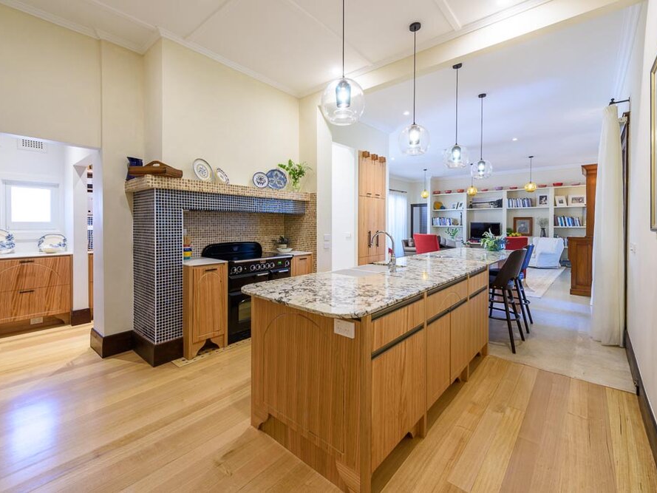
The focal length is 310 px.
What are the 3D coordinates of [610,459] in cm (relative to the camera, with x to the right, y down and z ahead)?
(145, 110, 165)

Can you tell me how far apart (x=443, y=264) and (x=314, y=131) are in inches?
93.7

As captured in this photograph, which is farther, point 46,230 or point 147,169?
point 46,230

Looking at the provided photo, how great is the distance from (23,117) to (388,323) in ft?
10.6

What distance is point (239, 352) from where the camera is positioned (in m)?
2.95

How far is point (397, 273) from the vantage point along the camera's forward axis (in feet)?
7.30

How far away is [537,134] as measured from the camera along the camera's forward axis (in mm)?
6104

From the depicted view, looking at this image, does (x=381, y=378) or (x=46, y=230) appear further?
(x=46, y=230)

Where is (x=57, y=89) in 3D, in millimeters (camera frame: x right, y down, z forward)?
(-2343, -1350, 2549)

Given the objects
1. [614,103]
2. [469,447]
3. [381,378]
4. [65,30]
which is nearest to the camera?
[381,378]

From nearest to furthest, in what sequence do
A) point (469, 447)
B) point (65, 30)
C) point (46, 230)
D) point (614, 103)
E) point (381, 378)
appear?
point (381, 378)
point (469, 447)
point (65, 30)
point (614, 103)
point (46, 230)

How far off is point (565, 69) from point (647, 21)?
1.58m

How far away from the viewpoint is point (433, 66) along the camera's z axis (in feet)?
9.96

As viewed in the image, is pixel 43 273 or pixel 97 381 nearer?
pixel 97 381

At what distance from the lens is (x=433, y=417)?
197 centimetres

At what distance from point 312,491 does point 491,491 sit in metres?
0.81

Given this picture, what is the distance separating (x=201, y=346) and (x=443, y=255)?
270cm

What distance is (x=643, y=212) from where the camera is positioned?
7.21ft

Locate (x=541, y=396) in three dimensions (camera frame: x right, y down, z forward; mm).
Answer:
(1500, 1064, 2247)

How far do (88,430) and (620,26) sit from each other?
513 centimetres

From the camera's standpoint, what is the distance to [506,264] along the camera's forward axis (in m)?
3.01

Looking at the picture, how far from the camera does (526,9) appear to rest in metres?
2.50

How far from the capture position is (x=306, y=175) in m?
4.07
